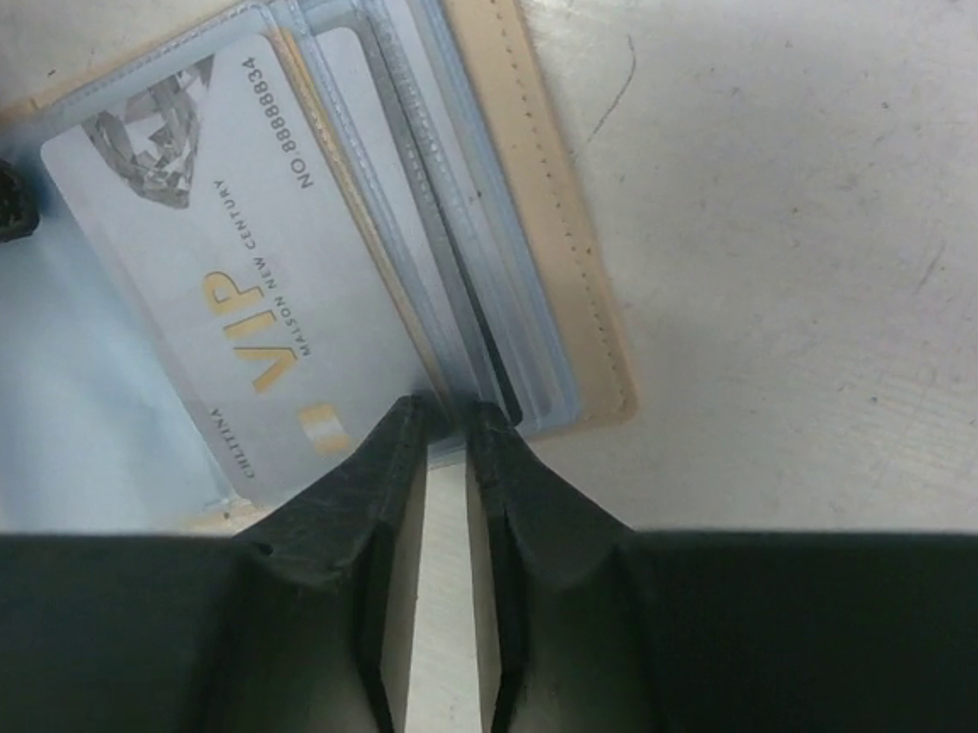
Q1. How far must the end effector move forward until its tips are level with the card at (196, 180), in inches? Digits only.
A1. 1.2

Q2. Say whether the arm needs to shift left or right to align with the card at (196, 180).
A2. left

